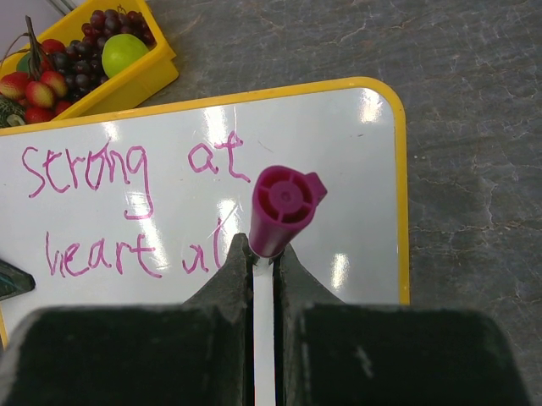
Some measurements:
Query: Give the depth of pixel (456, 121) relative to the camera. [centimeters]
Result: around 33.5 cm
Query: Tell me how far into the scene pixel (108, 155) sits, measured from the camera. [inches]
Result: around 9.3 in
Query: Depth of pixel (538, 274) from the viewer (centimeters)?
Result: around 26.4 cm
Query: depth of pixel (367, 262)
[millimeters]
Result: around 195 mm
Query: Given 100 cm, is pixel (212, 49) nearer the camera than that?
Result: yes
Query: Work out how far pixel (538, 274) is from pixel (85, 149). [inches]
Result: around 14.4 in
